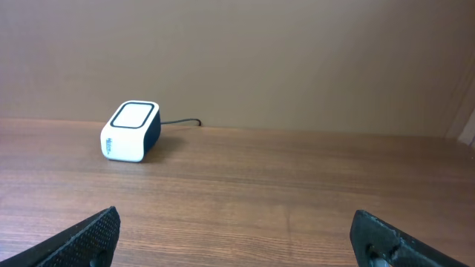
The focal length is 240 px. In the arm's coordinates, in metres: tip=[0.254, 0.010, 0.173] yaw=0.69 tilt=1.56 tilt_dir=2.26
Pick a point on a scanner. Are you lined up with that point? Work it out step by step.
Scanner: pixel (131, 131)
Going straight down, the gripper lands: below the picture
Gap right in the picture ≈ -0.198 m
Gap up in the picture ≈ 0.344 m
Picture right, in the arm's axes = (cos(yaw), sin(yaw)) = (cos(0.69), sin(0.69)) = (0.771, 0.637)
Picture up, in the arm's axes = (-sin(yaw), cos(yaw)) = (-0.637, 0.771)
Move = gap right · picture right + gap up · picture up = -0.198 · (0.771, 0.637) + 0.344 · (-0.637, 0.771) = (-0.372, 0.139) m
New position = tip + move = (0.254, 0.010) + (-0.372, 0.139) = (-0.118, 0.149) m
Length of the move = √((-0.372)² + 0.139²) = 0.397 m
Lined up (within 0.02 m)? 0.397 ≥ 0.02, so no
